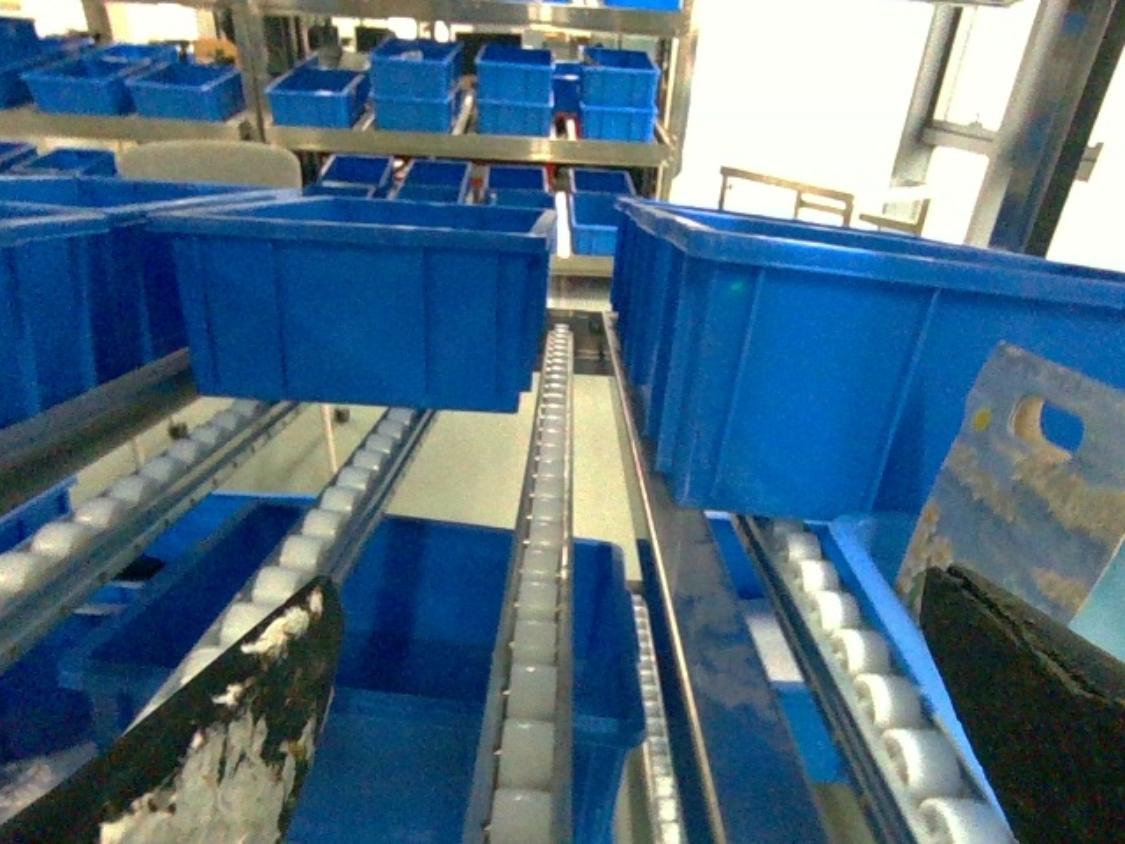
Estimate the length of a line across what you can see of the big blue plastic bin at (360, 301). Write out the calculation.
Real size ≈ 32.2 cm
Endpoints: (183, 293), (543, 310)
Size in pixels = sqrt((543 - 183)^2 + (310 - 293)^2) = 360 px
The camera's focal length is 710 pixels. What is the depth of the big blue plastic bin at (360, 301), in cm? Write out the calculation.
Distance from the camera = focal length * real size / size in pixels = 710 * 32.2 / 360 = 63.5 cm
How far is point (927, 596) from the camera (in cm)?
10.0
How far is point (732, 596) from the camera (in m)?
0.36
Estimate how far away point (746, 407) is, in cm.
42.6
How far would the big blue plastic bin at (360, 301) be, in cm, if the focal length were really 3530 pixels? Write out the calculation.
Distance from the camera = focal length * real size / size in pixels = 3530 * 32.2 / 360 = 315.7 cm
